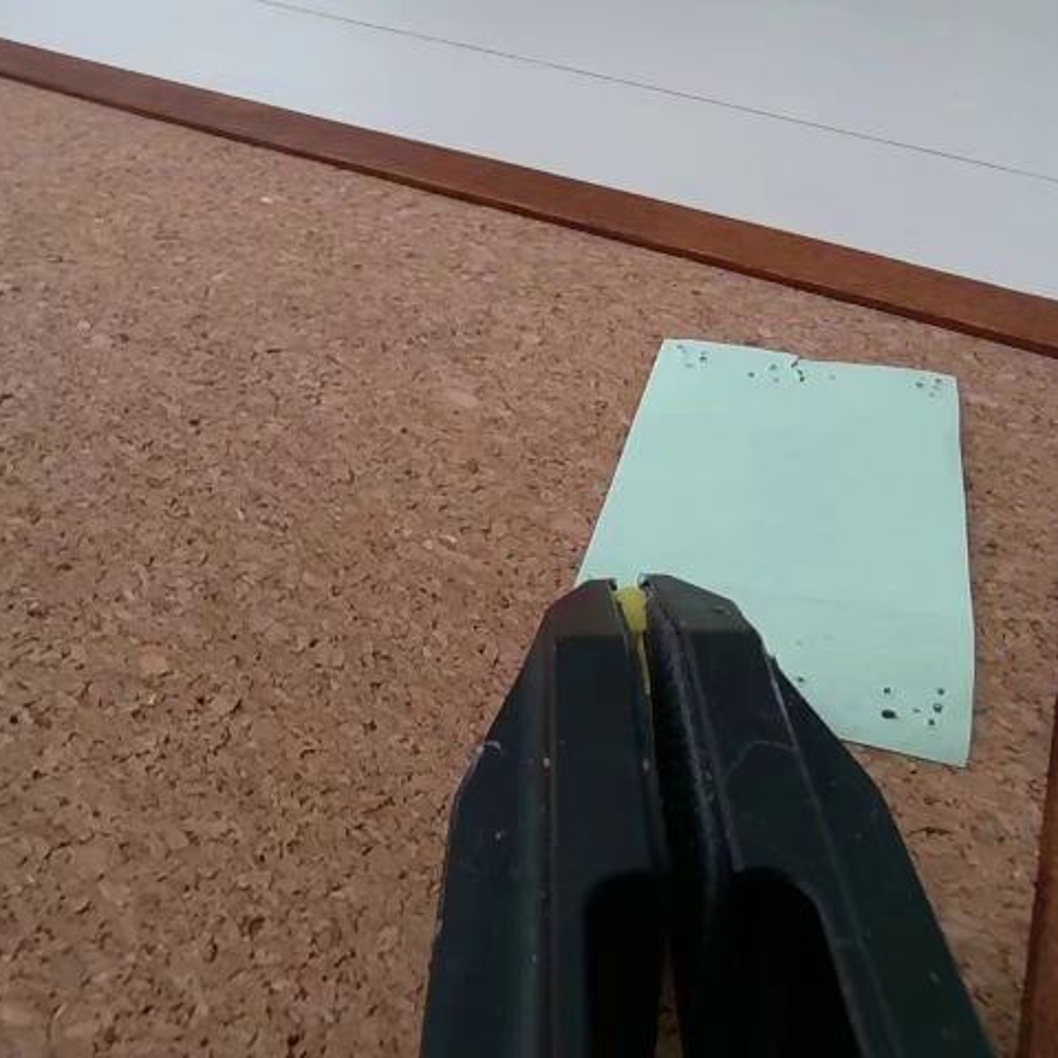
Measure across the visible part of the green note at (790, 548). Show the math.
Physical size ≈ 5.3 cm
Endpoints: (596, 522), (967, 572)
Size in pixels = sqrt((967 - 596)^2 + (572 - 522)^2) = 374 px
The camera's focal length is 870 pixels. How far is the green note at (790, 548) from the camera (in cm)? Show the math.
Depth = focal length * physical size / size in pixels = 870 * 5.3 / 374 = 12.3 cm
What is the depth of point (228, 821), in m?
0.09
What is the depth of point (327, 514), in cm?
12.6
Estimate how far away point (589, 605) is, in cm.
9.1
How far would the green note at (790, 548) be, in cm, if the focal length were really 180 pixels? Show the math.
Depth = focal length * physical size / size in pixels = 180 * 5.3 / 374 = 2.6 cm
